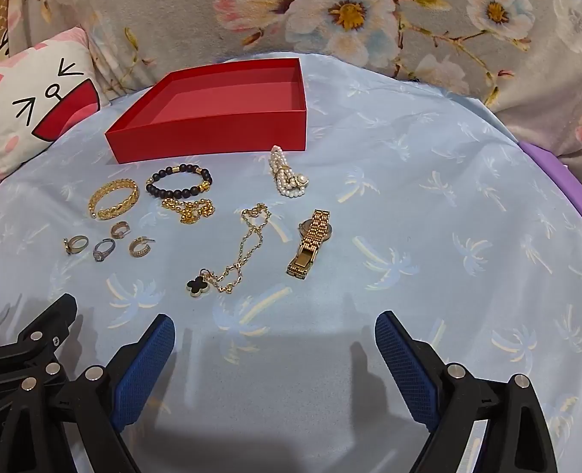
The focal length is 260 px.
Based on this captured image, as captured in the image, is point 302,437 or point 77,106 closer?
point 302,437

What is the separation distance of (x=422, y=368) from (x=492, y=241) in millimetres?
189

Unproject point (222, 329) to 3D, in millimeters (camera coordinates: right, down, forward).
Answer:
(-37, 51, 136)

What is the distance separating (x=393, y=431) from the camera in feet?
0.314

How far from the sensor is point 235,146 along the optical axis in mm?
275

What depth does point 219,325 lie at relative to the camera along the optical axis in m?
0.138

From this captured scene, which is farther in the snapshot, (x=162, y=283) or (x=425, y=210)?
(x=425, y=210)

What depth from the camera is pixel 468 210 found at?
8.55 inches

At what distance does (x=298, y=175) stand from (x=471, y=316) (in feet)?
0.588

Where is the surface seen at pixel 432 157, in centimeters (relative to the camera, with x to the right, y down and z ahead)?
(17.5, -9.7, 28.4)

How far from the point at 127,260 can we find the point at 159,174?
0.379 feet

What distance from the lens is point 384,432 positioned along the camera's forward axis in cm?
9.6

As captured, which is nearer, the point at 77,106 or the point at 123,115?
the point at 123,115

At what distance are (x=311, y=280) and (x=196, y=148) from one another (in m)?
0.207

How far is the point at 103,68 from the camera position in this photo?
47.3 centimetres

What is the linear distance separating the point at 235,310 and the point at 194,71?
455 mm

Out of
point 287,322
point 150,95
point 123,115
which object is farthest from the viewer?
point 150,95

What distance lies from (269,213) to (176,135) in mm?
153

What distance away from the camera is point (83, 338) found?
12.1 cm

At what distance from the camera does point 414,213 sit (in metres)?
0.210

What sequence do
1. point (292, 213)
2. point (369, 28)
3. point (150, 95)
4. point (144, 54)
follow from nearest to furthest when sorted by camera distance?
point (292, 213) → point (150, 95) → point (369, 28) → point (144, 54)

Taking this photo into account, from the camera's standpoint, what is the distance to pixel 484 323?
0.135 meters

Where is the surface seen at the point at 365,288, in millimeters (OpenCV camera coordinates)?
(46, 32, 158)
